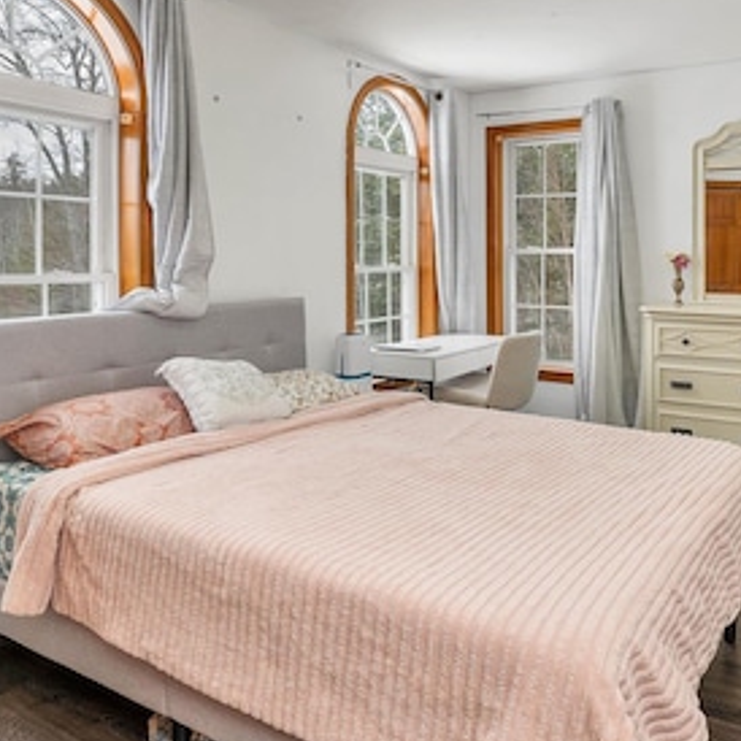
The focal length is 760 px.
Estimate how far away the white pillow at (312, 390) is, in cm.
333.2
